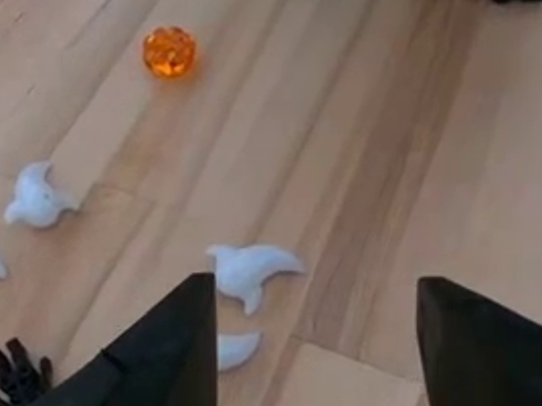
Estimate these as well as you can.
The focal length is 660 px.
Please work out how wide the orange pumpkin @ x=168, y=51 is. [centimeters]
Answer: 2.2 cm.
